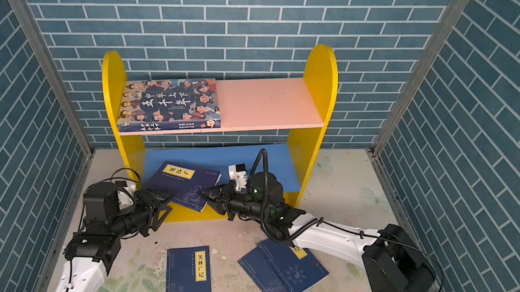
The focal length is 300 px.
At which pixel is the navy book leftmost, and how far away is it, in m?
(188, 287), 0.868 m
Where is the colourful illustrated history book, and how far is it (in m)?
(146, 105), 0.731 m
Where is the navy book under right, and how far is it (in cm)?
(256, 263), 92.1 cm
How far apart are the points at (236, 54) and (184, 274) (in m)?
0.706
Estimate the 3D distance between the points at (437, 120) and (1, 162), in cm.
125.2
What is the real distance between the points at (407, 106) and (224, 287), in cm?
90.4
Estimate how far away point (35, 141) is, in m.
0.933
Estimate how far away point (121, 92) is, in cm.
76.7
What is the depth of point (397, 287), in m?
0.474
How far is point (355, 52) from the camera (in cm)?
96.2
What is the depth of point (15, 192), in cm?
83.7
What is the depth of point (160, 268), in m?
0.919
